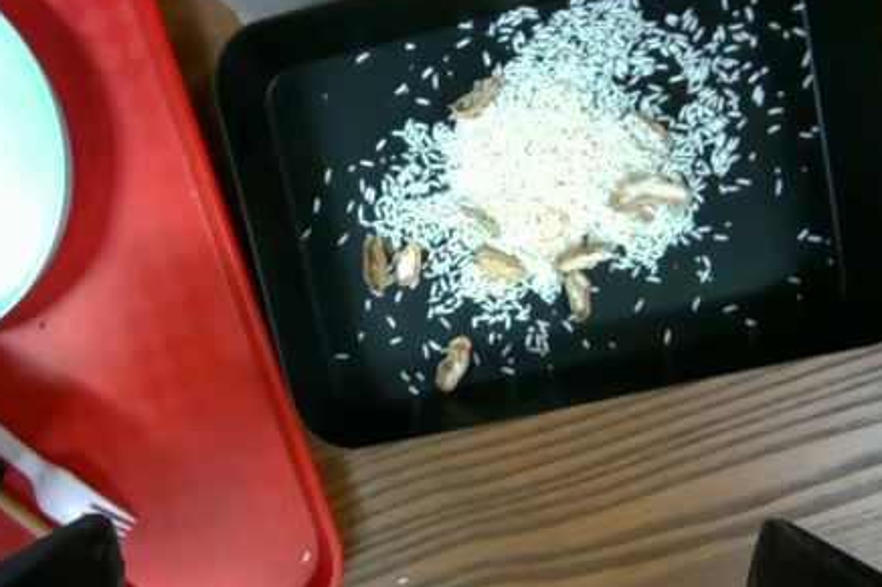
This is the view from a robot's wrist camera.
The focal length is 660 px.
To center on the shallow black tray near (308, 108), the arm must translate left.
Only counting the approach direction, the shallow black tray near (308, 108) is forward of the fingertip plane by 0.25 m.
